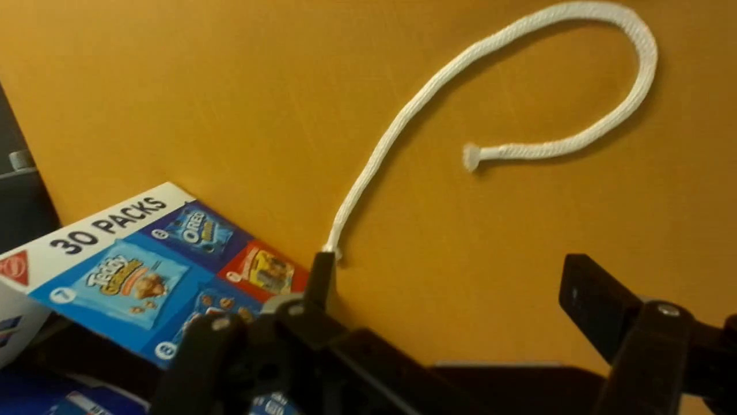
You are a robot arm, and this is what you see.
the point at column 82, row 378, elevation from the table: 5.9 in
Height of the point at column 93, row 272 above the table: 7.6 in
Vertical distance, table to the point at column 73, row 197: 0.0 in
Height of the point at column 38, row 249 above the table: 7.7 in
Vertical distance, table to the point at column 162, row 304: 7.3 in
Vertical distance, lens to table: 18.1 in
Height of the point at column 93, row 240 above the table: 6.4 in
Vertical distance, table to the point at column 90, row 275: 7.8 in
